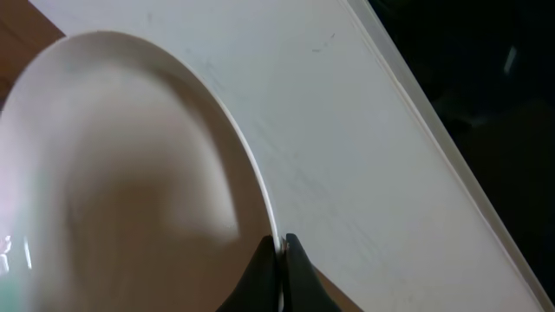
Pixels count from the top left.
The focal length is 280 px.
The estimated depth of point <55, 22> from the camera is 41.8 cm.
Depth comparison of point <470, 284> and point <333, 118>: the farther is point <470, 284>.
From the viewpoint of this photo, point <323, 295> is 5.8 cm away.
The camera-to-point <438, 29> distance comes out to 36.7 cm.
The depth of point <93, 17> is 40.5 cm.
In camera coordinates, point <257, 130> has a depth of 46.8 cm.
